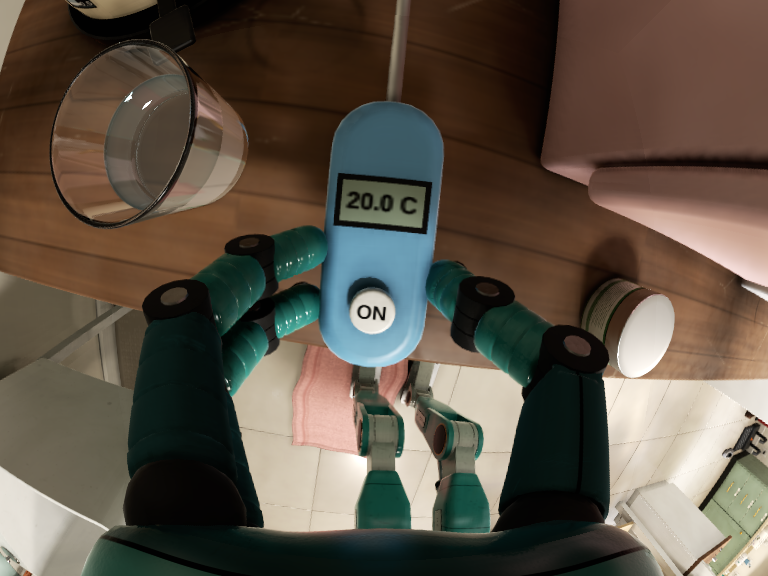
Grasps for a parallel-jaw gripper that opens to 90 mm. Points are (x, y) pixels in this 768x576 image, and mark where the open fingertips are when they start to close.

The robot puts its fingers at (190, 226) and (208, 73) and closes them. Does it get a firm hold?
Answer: Yes

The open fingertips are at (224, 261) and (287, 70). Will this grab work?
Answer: No

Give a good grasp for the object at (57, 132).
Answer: [[163, 222], [210, 75]]

